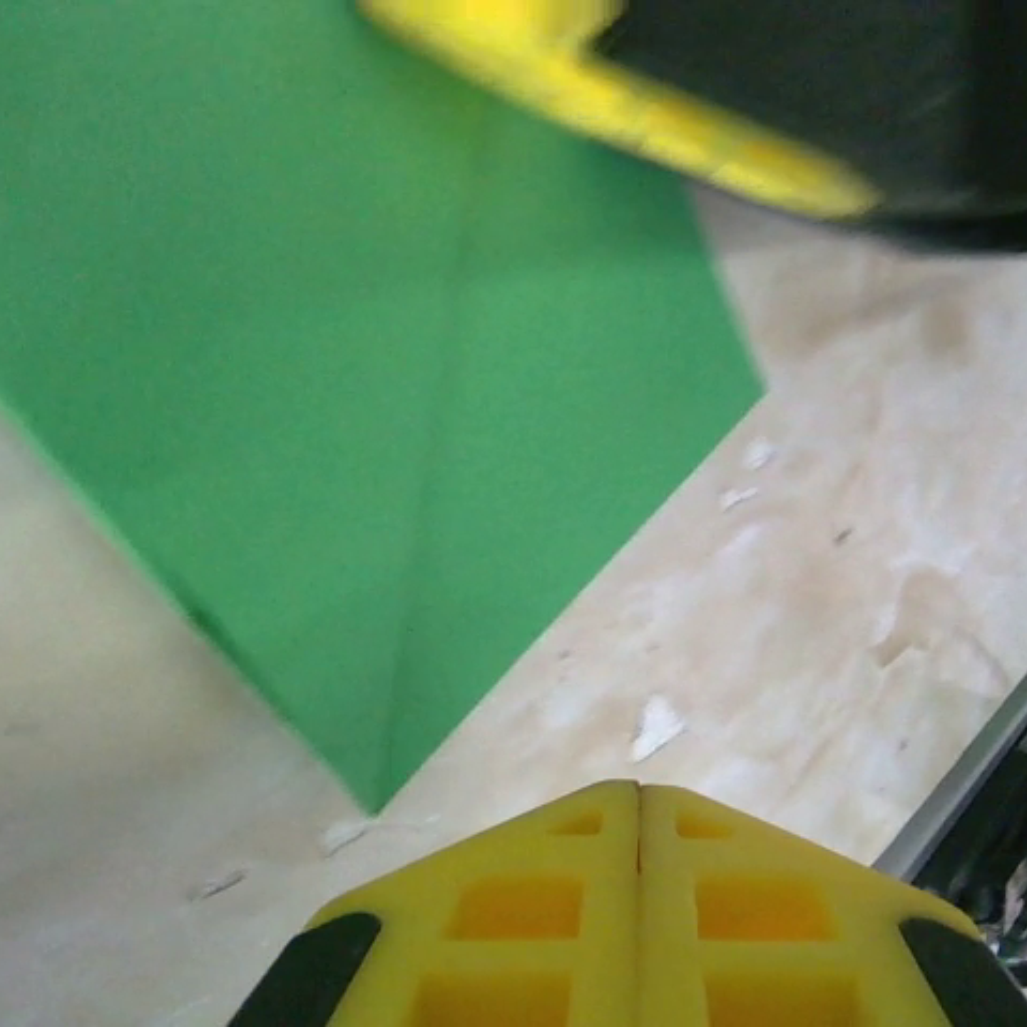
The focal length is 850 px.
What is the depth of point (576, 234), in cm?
12.5
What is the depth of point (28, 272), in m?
0.078
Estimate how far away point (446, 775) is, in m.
0.126
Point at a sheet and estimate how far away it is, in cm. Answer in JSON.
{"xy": [349, 322], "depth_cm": 10.2}
